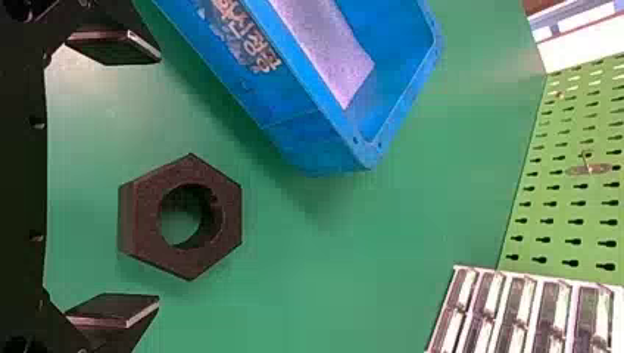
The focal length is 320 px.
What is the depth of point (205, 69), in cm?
30.9
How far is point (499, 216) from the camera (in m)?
0.714
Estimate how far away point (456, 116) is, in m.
0.634
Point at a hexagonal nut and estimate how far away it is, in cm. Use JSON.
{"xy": [184, 259], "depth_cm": 23.6}
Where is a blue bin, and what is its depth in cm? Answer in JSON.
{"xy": [324, 62], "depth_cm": 39.7}
